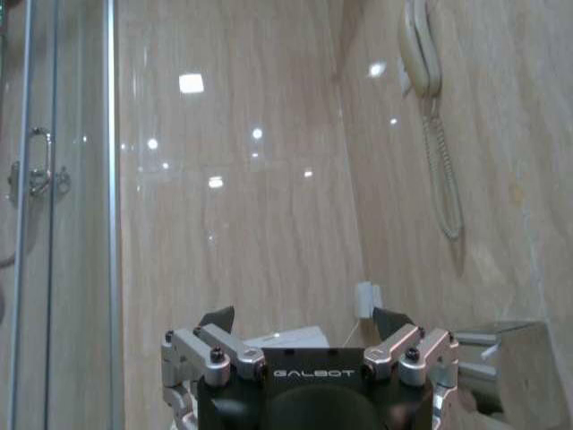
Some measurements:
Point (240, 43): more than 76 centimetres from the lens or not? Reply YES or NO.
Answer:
YES
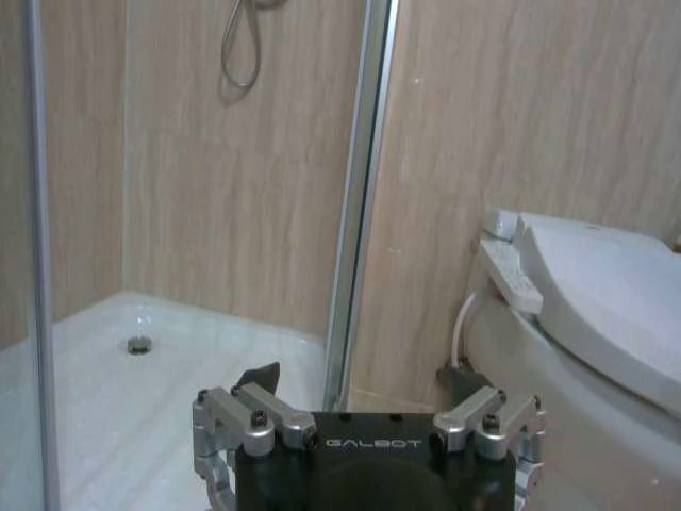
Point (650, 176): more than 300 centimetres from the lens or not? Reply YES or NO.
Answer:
NO
